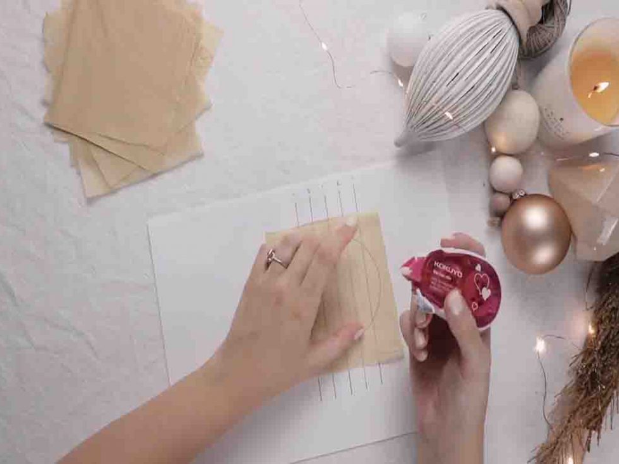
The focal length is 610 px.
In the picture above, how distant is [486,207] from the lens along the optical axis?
591 mm

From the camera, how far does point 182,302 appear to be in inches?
23.4

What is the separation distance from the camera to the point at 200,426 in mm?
542

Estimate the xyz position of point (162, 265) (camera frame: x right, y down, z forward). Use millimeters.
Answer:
(-144, 32, 596)

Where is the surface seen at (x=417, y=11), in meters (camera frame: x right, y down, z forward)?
(0.11, -0.22, 0.61)

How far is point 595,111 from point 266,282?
33 cm

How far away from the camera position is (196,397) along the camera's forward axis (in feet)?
1.79

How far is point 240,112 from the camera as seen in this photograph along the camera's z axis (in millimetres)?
604

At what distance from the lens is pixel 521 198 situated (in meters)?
0.57

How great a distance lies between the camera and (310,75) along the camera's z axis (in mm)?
603

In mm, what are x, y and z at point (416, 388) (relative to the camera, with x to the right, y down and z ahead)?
(96, 140, 552)

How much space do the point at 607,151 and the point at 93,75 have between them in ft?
1.67

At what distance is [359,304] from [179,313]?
6.9 inches

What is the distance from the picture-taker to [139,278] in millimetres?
598

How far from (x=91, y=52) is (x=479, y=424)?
19.8 inches

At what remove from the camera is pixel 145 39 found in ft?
1.98

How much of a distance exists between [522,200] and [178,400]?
14.1 inches

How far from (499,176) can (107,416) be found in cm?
44
